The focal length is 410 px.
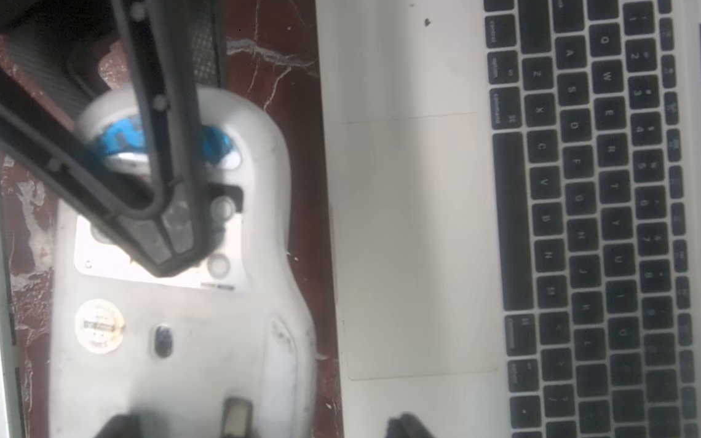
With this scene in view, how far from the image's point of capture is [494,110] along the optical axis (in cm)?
25.3

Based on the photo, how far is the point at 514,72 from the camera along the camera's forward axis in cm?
25.4

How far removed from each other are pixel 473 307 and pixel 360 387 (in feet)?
0.251

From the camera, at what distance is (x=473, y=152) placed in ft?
0.829

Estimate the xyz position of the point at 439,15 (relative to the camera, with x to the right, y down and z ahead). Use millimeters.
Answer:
(48, -108, 246)

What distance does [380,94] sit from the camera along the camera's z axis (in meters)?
0.242

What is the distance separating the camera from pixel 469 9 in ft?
0.815

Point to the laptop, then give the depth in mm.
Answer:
(409, 246), 249 mm

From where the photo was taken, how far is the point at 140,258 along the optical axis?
0.265ft

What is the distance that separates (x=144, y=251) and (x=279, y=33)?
19.0cm

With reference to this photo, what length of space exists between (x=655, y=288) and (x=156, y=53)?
0.290 m

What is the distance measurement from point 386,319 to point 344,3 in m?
0.169

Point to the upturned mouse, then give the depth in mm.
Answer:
(178, 346), 89 mm

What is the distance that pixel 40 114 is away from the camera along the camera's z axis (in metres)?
0.072

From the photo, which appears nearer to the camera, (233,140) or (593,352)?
(233,140)

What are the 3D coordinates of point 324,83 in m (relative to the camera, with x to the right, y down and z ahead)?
(-0.016, -0.072, 0.236)

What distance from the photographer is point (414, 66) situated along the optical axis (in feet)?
0.802

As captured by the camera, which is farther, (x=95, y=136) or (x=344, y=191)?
(x=344, y=191)

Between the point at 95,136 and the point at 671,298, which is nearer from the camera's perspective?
the point at 95,136
